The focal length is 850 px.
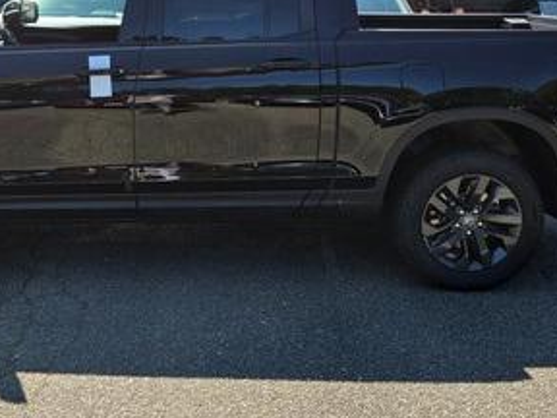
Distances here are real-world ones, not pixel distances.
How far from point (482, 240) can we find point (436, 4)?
1422 cm

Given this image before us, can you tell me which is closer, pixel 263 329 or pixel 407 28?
pixel 263 329

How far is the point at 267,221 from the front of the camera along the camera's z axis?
456 cm

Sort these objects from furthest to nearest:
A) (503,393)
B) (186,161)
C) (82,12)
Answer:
(82,12) > (186,161) > (503,393)

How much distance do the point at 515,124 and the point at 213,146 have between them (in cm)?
160

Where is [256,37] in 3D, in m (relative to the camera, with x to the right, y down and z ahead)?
(-0.11, -0.87, 4.29)

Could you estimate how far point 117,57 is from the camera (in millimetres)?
4152

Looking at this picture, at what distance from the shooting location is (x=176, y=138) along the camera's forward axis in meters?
4.27

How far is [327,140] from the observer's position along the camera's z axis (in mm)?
4404

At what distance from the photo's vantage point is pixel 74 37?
170 inches

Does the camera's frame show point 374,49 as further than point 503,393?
Yes

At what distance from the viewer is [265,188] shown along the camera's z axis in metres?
4.45

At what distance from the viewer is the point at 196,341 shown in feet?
12.9

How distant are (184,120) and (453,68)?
54.8 inches

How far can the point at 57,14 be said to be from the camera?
5.13m

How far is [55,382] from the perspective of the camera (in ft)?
11.5

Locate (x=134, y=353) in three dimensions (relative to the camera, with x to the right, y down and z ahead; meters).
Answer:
(-0.63, 0.63, 3.79)

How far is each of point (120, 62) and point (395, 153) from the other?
148cm

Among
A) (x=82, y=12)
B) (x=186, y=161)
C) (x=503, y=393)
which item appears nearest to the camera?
(x=503, y=393)

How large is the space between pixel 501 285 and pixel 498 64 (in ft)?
3.89

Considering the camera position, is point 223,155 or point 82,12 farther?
point 82,12

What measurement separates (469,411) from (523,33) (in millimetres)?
2054

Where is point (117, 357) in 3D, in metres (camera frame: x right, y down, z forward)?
(-0.70, 0.64, 3.75)
